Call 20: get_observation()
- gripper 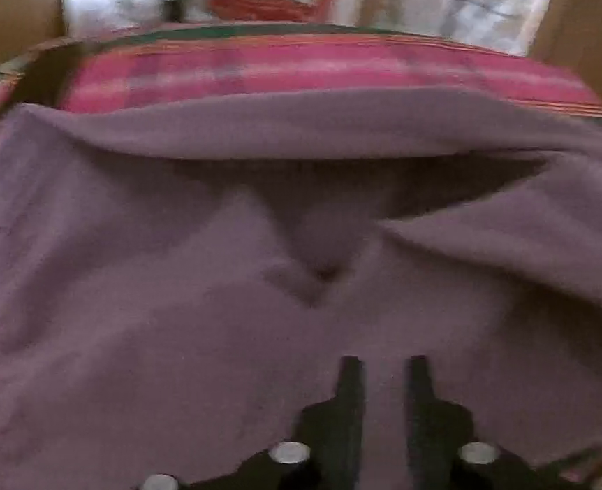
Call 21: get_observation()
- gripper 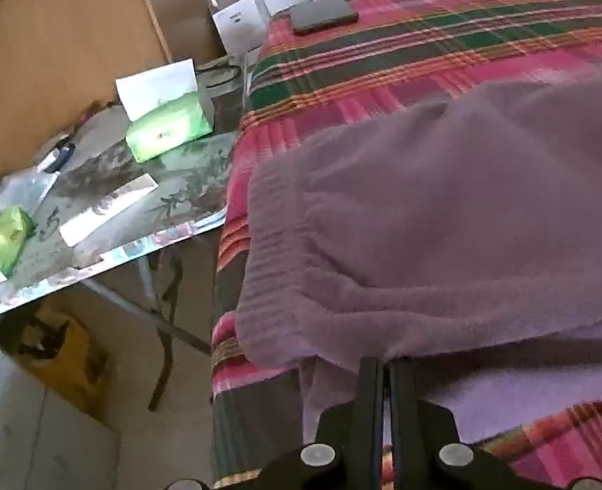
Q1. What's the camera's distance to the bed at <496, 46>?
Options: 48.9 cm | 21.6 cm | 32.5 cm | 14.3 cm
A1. 32.5 cm

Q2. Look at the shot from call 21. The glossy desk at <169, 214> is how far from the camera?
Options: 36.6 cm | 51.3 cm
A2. 51.3 cm

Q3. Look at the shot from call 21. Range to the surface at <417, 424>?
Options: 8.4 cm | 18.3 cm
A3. 8.4 cm

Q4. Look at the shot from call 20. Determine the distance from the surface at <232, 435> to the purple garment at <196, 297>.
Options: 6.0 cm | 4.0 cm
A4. 6.0 cm

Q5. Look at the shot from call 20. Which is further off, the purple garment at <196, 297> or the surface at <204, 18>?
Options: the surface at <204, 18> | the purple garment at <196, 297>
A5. the surface at <204, 18>

